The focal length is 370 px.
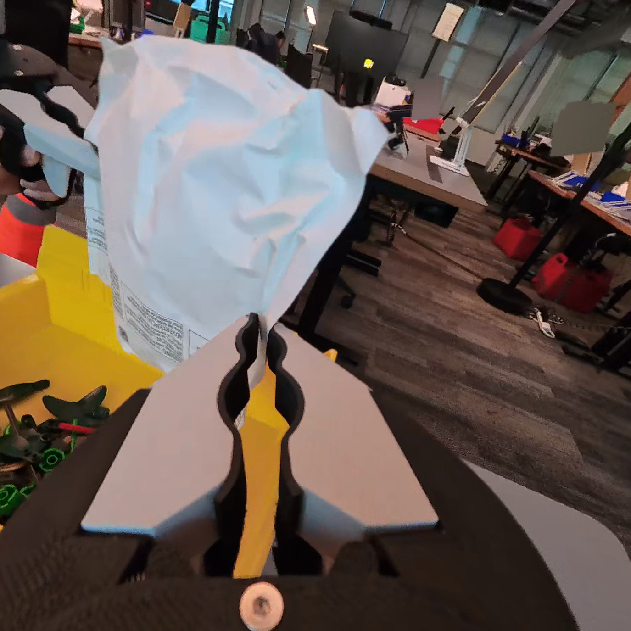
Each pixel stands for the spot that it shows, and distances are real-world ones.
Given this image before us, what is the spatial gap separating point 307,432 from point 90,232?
0.782 ft

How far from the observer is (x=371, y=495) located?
0.068 metres

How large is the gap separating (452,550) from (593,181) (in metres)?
3.059

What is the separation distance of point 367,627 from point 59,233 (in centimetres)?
36.7

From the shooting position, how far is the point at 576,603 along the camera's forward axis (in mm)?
310

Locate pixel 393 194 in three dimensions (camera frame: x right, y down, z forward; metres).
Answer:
(0.240, -0.394, 1.319)

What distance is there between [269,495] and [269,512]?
0.016 m

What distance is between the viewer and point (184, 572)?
51 mm

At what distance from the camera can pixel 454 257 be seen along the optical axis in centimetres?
350.0

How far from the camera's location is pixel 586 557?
1.159ft

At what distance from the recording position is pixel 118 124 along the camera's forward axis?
0.163 meters

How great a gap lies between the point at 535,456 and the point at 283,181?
185.2cm

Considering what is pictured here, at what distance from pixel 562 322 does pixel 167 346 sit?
3367 mm

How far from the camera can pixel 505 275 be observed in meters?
3.562

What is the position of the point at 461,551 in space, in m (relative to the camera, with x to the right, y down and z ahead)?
(0.023, 0.039, 0.061)

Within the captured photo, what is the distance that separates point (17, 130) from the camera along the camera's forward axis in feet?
0.794

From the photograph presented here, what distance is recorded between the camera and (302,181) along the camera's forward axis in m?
0.136

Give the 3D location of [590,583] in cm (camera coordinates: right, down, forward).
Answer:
(23.2, 23.1, 33.0)
